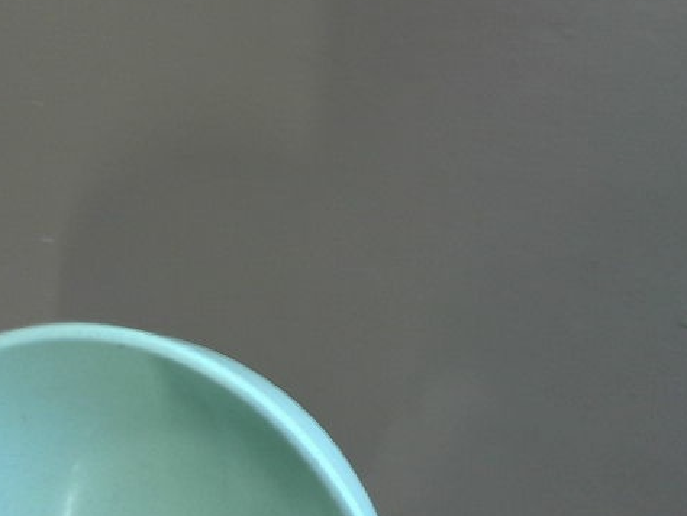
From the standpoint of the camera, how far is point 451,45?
0.210 metres

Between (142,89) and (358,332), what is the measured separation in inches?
4.44

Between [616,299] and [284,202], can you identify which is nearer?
[616,299]

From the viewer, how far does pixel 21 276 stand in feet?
0.790

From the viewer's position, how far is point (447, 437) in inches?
8.31

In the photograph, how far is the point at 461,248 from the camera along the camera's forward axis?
210 millimetres

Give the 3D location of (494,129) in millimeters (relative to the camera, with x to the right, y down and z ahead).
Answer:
(47, -40, 208)

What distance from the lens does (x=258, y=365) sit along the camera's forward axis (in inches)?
8.79

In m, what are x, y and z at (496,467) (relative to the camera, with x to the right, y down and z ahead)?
(0.047, 0.065, 0.208)

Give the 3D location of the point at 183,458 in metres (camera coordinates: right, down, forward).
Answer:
(-0.046, 0.057, 0.191)

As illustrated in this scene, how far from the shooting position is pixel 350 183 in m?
0.217

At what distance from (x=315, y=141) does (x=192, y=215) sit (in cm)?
4.9

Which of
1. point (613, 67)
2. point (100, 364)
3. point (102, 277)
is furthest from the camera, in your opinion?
point (102, 277)

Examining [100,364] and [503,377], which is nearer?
[100,364]

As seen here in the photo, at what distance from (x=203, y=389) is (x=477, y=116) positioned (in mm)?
117

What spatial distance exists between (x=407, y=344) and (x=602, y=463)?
67 mm

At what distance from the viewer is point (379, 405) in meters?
0.215

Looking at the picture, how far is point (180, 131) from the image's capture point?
229 millimetres

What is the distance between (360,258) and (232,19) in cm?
9.2

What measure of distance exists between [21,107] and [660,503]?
0.249 metres

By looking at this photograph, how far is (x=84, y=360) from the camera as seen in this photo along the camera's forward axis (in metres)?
0.179

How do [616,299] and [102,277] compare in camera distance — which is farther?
[102,277]

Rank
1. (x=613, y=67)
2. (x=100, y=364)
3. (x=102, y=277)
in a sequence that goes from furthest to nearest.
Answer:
(x=102, y=277) > (x=613, y=67) > (x=100, y=364)
